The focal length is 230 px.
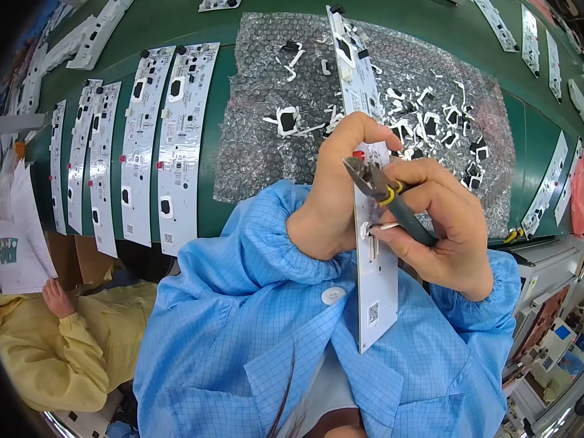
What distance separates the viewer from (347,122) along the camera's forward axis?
13.7cm

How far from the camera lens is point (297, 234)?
0.556 feet

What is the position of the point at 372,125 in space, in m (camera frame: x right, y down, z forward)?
(0.053, -0.063, 0.135)

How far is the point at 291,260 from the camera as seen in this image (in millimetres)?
172

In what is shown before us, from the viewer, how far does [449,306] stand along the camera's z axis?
0.205m

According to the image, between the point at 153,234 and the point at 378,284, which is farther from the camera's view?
the point at 153,234

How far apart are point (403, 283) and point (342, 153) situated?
0.538 ft

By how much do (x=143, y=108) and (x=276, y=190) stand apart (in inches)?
11.14

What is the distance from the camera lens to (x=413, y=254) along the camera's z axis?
140mm

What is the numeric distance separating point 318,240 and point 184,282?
168 mm

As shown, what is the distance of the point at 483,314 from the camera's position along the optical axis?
152 millimetres

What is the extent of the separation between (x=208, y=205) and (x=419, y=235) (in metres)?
0.274

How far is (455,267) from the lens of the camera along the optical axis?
12.7cm

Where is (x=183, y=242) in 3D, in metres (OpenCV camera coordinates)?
(-0.173, 0.036, 0.326)

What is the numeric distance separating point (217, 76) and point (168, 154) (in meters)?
0.133

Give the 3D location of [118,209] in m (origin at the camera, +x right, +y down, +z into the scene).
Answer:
(-0.312, -0.016, 0.313)

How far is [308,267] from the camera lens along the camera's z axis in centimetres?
17.6

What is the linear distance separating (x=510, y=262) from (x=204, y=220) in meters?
0.412

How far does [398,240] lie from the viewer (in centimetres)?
14.0
